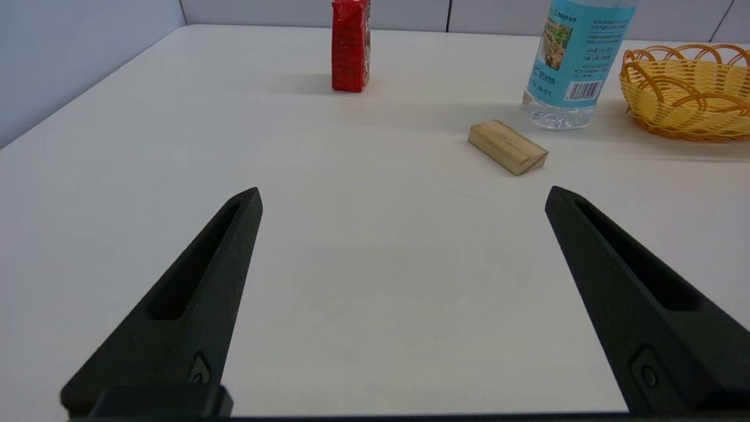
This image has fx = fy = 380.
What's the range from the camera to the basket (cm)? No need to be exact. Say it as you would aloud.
Thirty-two centimetres
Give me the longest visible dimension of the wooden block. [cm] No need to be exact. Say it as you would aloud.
Seven centimetres
